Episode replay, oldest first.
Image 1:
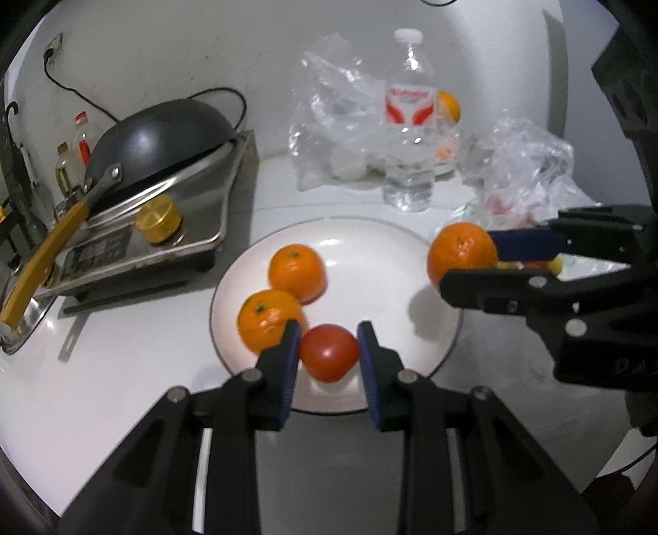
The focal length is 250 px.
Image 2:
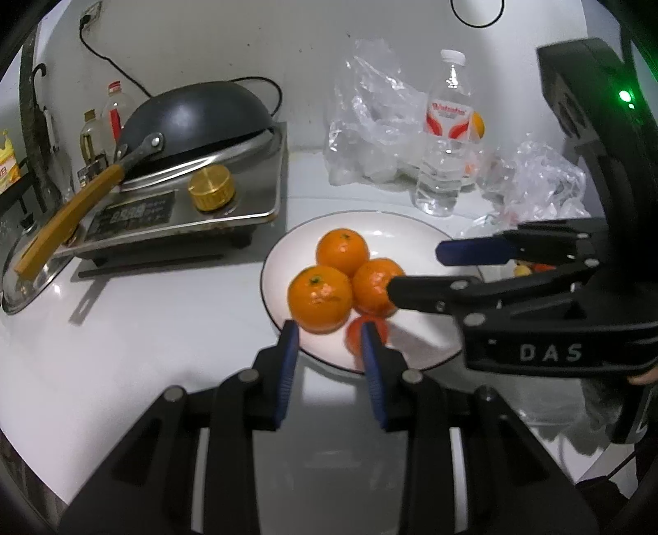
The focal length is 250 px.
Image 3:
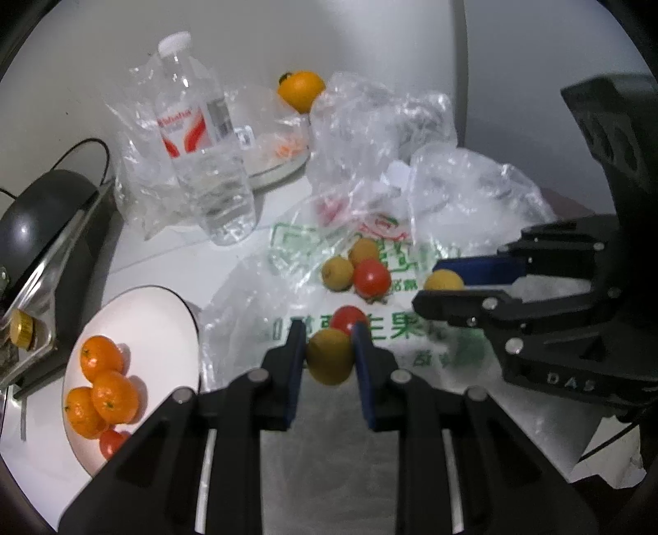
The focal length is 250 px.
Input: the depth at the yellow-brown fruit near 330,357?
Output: Roughly 105 millimetres from the viewpoint.
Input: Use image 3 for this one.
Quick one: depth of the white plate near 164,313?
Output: That's 174 millimetres.
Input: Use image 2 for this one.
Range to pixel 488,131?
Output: 533 millimetres.
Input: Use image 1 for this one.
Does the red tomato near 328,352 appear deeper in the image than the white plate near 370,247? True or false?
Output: false
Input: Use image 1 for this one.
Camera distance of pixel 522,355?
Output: Approximately 136 millimetres.
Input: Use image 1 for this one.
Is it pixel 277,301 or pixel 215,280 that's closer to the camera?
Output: Pixel 277,301 is closer.
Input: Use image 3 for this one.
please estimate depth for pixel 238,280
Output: That's 172 millimetres.
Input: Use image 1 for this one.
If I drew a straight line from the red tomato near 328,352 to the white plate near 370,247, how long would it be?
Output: Looks like 136 millimetres.
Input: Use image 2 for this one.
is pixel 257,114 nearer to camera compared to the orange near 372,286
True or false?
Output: false
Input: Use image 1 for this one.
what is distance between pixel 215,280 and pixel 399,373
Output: It comes to 211 millimetres.
